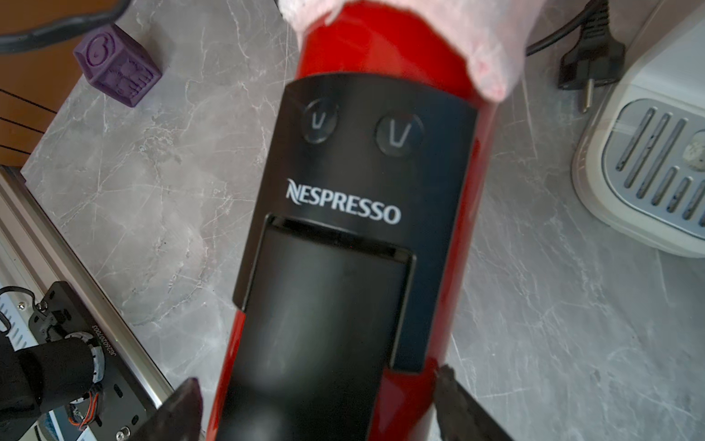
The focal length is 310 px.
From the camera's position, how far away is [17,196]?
0.370 m

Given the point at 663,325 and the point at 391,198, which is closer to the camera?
the point at 391,198

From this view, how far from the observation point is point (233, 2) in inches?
13.57

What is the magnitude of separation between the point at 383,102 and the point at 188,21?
394mm

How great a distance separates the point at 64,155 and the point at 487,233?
51.2cm

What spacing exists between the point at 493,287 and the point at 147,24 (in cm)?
48.4

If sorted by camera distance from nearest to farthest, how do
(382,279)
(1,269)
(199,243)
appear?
1. (382,279)
2. (199,243)
3. (1,269)

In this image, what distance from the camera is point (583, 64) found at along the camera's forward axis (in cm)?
24.6

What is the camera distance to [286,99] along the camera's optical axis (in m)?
0.098

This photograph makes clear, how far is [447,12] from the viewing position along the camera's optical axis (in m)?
0.090

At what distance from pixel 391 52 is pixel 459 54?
0.021 meters

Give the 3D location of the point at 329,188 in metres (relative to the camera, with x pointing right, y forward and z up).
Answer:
(-0.007, 0.083, 0.008)

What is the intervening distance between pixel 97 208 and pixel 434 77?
16.72 inches

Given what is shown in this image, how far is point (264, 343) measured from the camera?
0.273 ft

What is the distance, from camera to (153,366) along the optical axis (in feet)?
1.022

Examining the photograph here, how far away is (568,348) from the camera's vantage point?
253mm

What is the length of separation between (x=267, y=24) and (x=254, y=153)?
0.138 m

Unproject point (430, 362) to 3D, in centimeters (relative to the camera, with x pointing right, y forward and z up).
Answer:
(2.2, 9.2, -3.8)

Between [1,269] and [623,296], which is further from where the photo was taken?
[1,269]

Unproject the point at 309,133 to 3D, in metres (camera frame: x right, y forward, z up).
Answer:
(-0.013, 0.088, 0.023)

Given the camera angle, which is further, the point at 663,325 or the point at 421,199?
the point at 663,325

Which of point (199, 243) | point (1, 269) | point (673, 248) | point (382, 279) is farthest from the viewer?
point (1, 269)

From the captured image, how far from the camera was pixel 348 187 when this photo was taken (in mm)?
83
